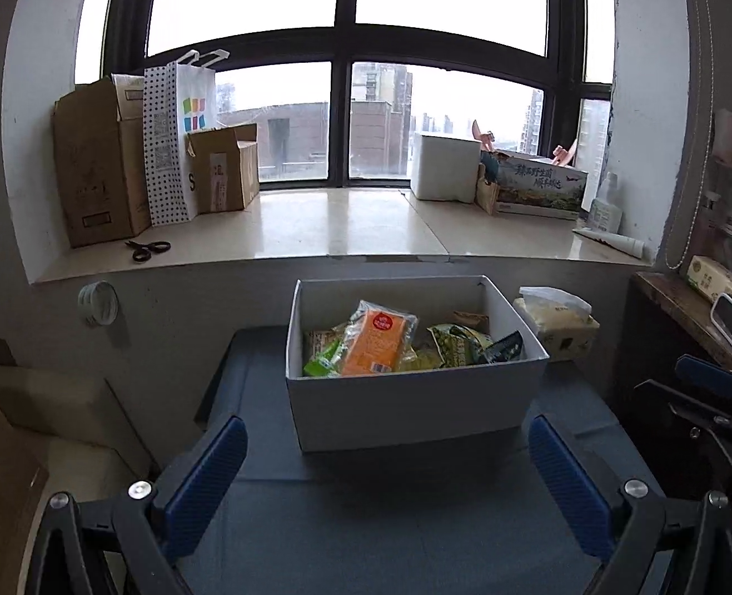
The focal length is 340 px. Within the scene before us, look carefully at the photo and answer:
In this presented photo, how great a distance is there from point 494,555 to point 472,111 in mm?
1148

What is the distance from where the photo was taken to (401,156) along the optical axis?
40.72 inches

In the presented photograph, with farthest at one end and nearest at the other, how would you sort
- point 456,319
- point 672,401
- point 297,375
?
1. point 456,319
2. point 297,375
3. point 672,401

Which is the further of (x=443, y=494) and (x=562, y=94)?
(x=562, y=94)

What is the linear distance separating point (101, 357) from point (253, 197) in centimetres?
57.5

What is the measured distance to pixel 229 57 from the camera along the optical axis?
2.589ft

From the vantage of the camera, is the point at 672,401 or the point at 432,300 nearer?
the point at 672,401

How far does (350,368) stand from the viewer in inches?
15.47

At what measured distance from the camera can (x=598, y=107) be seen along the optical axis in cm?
77.0

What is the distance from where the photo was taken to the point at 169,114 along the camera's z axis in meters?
0.603

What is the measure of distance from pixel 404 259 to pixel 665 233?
64.1 centimetres

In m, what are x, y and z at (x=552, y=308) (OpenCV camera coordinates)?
(0.304, 0.015, 0.499)

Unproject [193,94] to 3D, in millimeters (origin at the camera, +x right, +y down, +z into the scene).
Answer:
(-449, -522, 681)

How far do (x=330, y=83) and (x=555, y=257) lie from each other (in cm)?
79.3

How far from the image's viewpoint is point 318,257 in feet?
1.789

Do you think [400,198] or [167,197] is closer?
[167,197]

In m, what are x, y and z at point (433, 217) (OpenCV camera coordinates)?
(0.154, -0.186, 0.761)

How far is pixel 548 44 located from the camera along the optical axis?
788mm

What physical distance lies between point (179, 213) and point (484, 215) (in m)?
0.748

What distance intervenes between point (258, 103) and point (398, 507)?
1073 mm

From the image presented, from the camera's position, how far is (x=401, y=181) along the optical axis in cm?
104.9

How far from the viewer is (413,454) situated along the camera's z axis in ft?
1.212

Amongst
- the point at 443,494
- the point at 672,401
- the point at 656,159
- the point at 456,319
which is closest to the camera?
the point at 672,401
